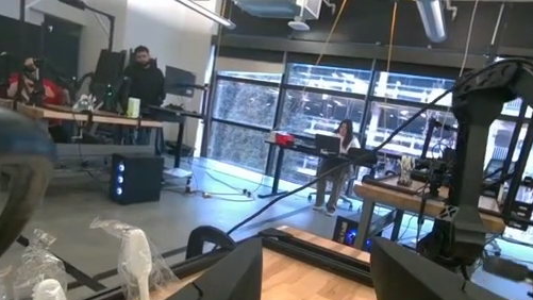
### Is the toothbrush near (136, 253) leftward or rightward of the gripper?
left

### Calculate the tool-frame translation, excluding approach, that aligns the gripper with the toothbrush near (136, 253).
left by 108 millimeters, down by 60 millimeters

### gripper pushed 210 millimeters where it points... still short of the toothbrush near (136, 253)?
no

